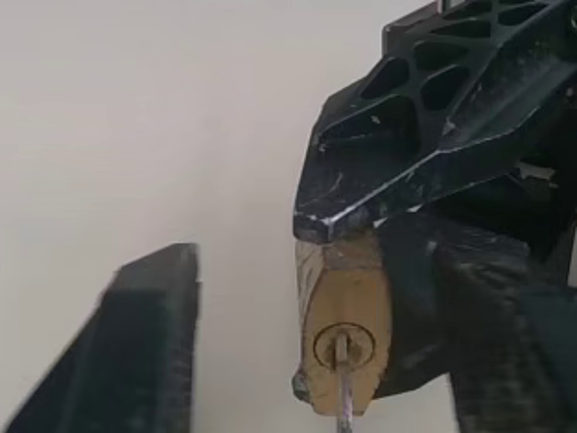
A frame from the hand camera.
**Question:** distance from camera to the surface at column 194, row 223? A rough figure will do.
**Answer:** The distance from the camera to the surface at column 194, row 223 is 312 millimetres.

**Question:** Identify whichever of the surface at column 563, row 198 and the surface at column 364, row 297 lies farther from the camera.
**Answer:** In this photo, of the surface at column 563, row 198 and the surface at column 364, row 297, the more distant one is the surface at column 563, row 198.

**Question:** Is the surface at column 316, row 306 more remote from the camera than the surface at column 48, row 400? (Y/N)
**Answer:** Y

